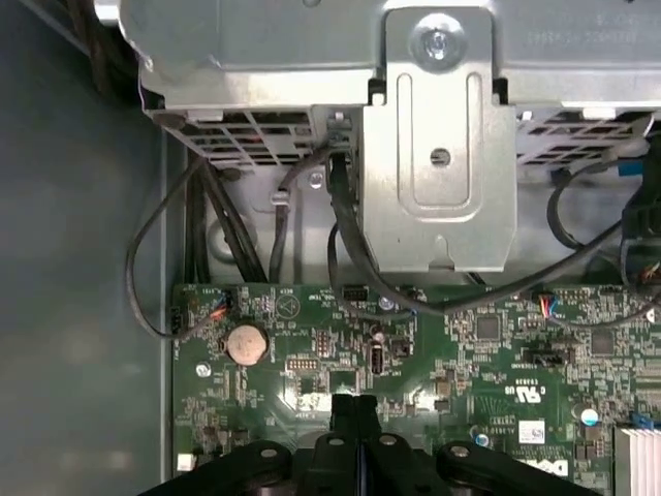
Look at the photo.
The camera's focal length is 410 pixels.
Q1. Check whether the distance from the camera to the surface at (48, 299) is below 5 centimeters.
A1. No

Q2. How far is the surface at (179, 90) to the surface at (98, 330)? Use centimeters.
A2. Approximately 9 centimeters

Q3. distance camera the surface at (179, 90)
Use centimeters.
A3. Approximately 13 centimeters

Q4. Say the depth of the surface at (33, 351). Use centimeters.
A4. Approximately 12 centimeters

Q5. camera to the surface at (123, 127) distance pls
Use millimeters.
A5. Approximately 168 millimeters

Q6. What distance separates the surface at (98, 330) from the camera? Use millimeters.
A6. Approximately 151 millimeters

